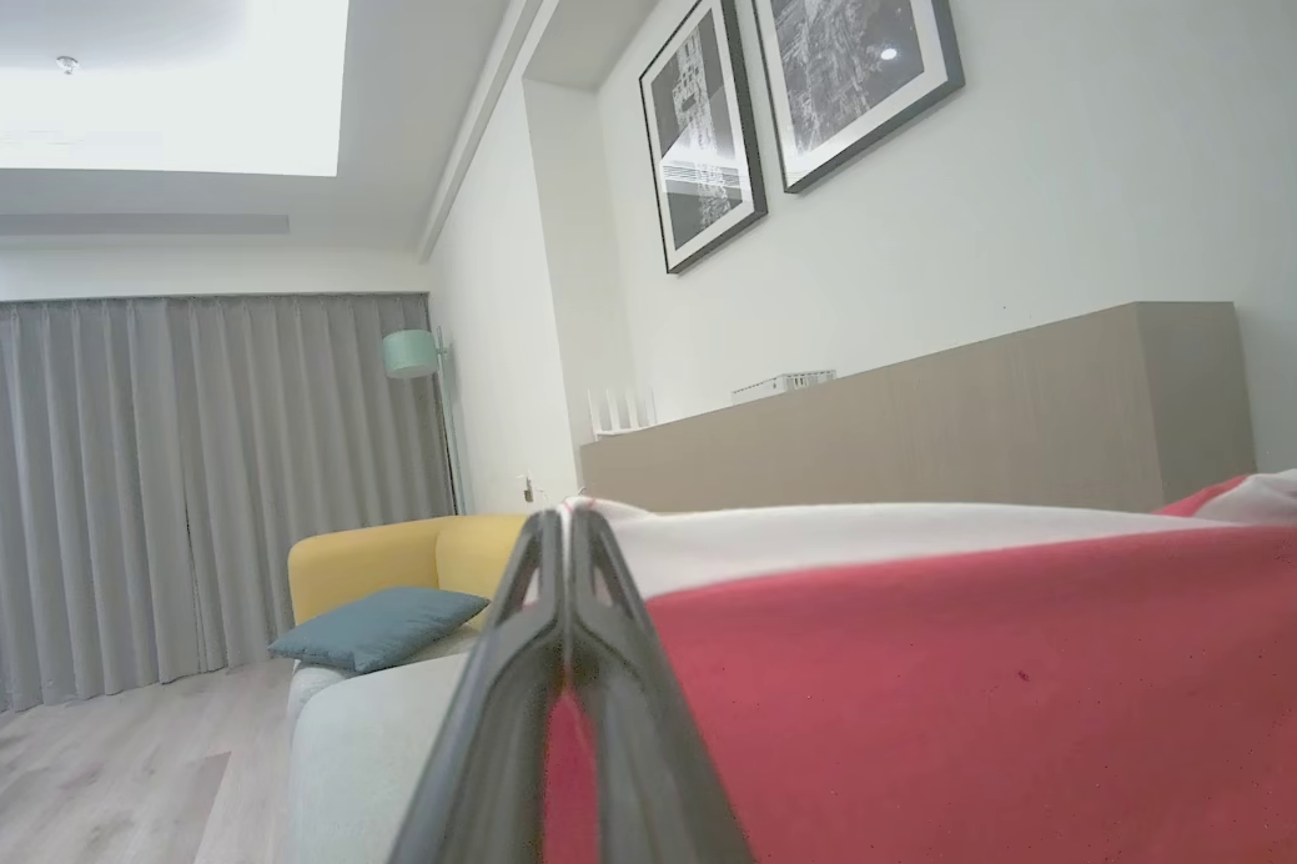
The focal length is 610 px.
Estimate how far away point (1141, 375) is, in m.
0.63
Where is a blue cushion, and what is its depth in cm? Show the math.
Position in the image: (382, 624)
Endpoints: (301, 662), (473, 595)
Span in the image = √((473 - 301)² + (662 - 595)²) = 185 px
Physical span ≈ 51.2 cm
Depth = focal length × physical span / span in the image = 610 × 51.2 / 185 = 168.8 cm
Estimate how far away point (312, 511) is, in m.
3.53
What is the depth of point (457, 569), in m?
2.36
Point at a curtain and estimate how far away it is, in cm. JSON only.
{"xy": [137, 500], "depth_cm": 318.7}
